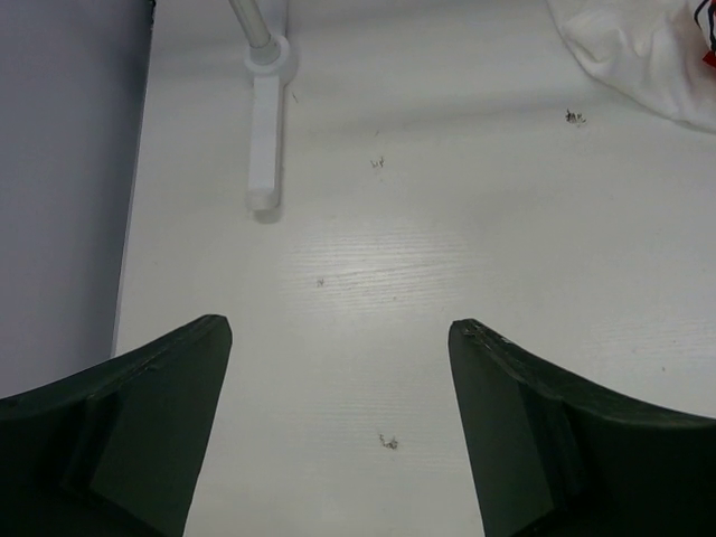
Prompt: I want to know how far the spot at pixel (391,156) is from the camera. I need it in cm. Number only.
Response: 45.5

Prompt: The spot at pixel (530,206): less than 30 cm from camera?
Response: no

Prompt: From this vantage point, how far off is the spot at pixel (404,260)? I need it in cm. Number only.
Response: 42.2

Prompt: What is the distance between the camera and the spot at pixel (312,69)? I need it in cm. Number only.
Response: 50.2

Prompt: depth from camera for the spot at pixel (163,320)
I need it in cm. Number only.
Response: 45.3

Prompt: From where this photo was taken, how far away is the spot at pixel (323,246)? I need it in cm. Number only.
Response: 44.2

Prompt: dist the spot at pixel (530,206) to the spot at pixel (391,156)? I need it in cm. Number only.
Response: 14.8

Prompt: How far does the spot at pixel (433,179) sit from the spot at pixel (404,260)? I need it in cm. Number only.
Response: 8.9

